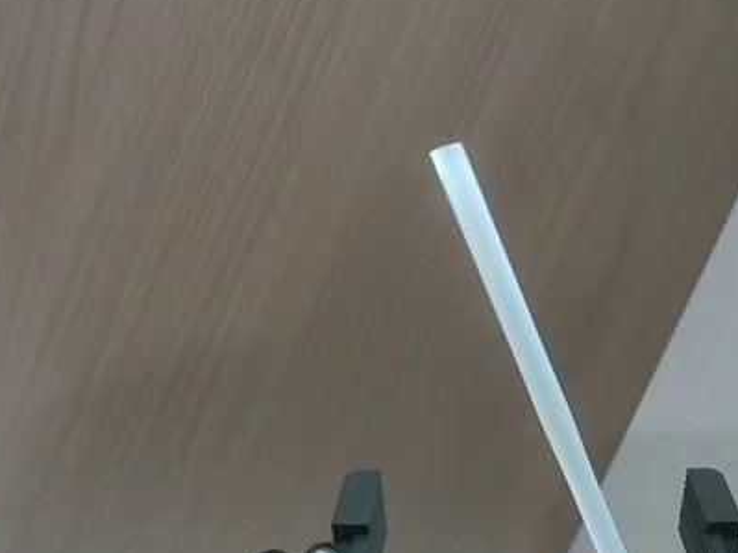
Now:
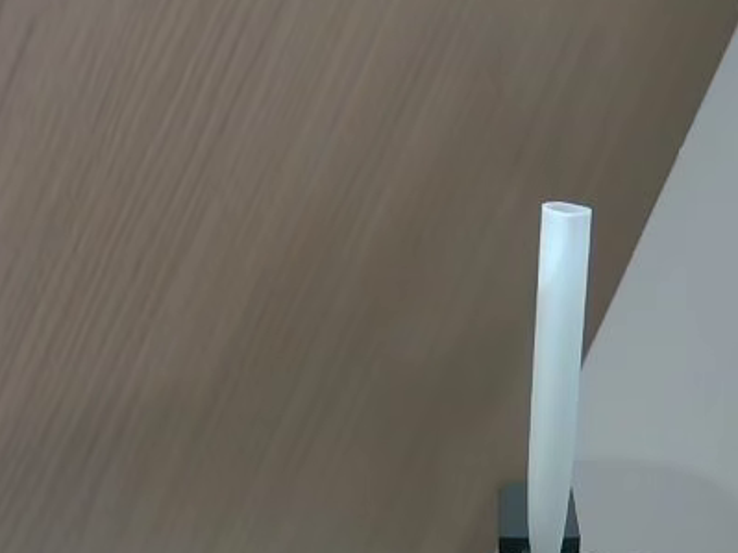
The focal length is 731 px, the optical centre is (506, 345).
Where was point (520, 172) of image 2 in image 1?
[603, 133]
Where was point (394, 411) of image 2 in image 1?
[477, 372]
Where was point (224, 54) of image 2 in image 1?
[305, 9]
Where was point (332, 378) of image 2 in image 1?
[414, 335]
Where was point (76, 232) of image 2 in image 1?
[171, 181]
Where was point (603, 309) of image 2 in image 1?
[694, 280]
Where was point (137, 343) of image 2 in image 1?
[228, 290]
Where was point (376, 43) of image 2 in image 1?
out of view
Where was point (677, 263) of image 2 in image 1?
out of view
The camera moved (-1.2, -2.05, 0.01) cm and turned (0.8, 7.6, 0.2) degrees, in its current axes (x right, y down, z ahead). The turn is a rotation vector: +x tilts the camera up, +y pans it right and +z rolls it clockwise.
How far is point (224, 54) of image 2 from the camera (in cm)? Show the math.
Same point in image 1: (305, 9)
Lens distortion: small
Corrected for the turn = (305, 9) rotated by (-0.8, -7.6, -0.2) degrees = (197, 7)
Parallax in y = 7 - 54 = -47 px
Pixels from centre = 7 - 345 = -338 px
Depth = (focal length * move down - pixels from centre * move ahead) / parallax = (731 * (-2.05) - (-338) * 0.01) / (-47) = (-1498.55 - (-3.38)) / (-47) = -1495.17 / (-47) = 31.8 cm
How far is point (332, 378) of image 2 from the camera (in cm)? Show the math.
Same point in image 1: (414, 335)
Lens distortion: small
Corrected for the turn = (414, 335) rotated by (-0.8, -7.6, -0.2) degrees = (313, 346)
Parallax in y = 346 - 378 = -32 px
Pixels from centre = 346 - 345 = 1 px
Depth = (focal length * move down - pixels from centre * move ahead) / parallax = (731 * (-2.05) - 1 * 0.01) / (-32) = (-1498.55 - 0.01) / (-32) = -1498.56 / (-32) = 46.8 cm
